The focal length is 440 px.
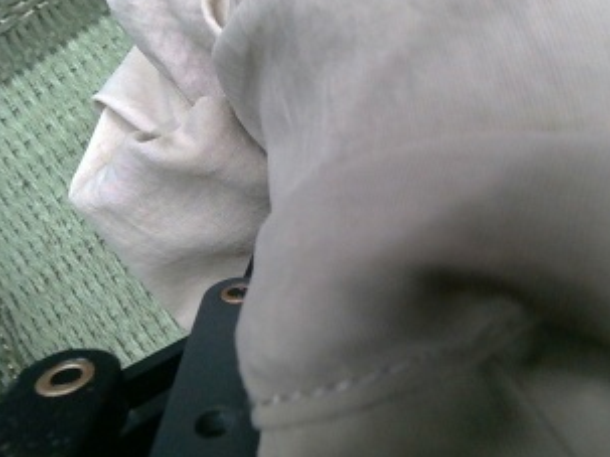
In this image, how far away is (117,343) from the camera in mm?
314

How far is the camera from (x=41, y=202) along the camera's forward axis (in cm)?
33.8

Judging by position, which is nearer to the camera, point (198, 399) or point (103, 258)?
point (198, 399)

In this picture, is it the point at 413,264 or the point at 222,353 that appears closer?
the point at 413,264

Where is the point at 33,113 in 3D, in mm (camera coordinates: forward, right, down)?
(351, -204, -87)

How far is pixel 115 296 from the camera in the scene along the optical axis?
1.051ft

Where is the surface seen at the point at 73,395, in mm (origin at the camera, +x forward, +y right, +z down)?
(67, -34, 25)

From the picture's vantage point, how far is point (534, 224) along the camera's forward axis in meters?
0.05

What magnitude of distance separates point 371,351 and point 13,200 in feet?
1.19

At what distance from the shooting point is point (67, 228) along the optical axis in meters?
0.33

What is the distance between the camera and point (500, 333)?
0.168ft

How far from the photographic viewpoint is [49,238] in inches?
13.12

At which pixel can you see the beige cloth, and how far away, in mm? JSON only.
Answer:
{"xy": [488, 228], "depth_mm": 51}

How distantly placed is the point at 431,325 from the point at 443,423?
12mm

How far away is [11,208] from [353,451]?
0.36 m

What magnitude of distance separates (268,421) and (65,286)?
0.31m

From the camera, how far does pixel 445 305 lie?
0.174 ft

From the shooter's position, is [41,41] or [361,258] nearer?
[361,258]
